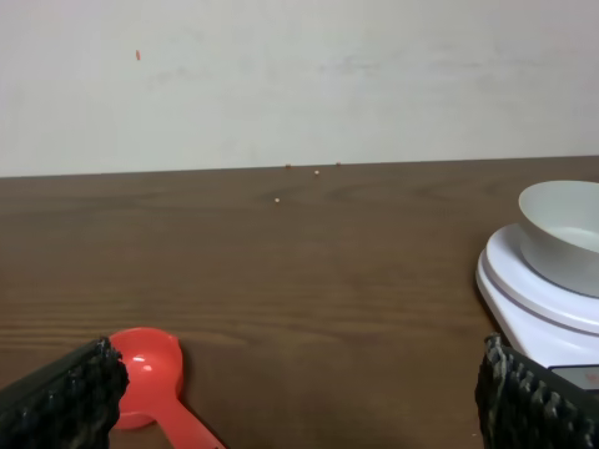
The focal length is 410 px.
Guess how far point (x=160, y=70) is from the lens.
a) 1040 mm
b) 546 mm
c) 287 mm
b)
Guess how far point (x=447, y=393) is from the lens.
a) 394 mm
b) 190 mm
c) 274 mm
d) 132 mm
c)
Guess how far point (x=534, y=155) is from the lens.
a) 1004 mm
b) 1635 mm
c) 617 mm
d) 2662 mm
c)
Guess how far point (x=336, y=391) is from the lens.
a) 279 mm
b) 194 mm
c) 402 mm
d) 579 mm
a)
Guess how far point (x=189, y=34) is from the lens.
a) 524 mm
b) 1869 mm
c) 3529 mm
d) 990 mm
a)
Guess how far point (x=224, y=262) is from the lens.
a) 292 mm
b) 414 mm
b)
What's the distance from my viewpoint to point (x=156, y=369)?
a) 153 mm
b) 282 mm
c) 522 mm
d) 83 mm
b)
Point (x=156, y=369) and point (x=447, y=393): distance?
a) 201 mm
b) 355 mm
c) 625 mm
a)
